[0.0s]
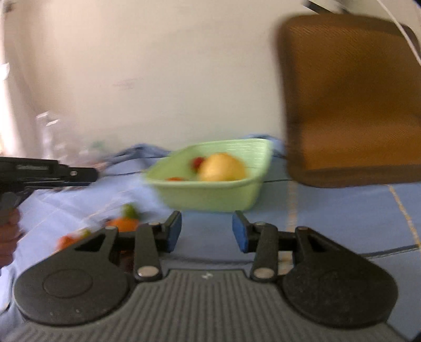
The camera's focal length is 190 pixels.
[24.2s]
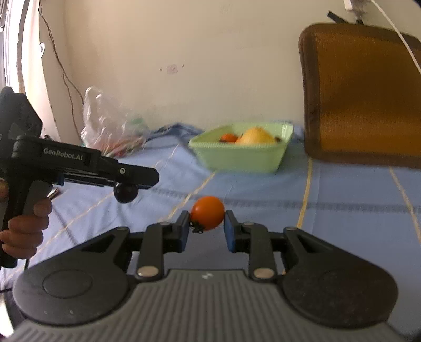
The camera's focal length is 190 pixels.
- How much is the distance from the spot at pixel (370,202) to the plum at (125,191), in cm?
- 27.7 centimetres
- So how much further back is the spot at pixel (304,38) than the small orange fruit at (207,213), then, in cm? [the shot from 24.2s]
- 17.2 centimetres
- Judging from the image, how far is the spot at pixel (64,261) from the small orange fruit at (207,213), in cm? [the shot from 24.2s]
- 9.4 centimetres
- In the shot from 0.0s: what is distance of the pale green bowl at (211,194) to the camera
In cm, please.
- 23.1 centimetres
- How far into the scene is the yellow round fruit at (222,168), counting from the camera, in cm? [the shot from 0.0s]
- 24.9 centimetres
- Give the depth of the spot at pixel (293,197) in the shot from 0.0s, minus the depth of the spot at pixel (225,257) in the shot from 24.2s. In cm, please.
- 7.0 centimetres
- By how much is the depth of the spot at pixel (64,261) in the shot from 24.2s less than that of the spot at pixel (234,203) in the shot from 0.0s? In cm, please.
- 18.2 centimetres
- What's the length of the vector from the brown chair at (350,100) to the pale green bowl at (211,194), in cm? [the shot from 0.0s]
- 30.7 centimetres
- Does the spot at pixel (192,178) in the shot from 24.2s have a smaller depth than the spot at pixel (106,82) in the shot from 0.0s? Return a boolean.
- true
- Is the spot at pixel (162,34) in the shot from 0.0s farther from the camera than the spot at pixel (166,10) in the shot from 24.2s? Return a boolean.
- false
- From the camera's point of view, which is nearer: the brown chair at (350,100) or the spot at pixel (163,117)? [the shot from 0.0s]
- the brown chair at (350,100)
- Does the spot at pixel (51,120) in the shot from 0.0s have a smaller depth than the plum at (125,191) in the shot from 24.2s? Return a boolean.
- false
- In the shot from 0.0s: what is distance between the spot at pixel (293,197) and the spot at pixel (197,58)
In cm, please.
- 31.6 centimetres
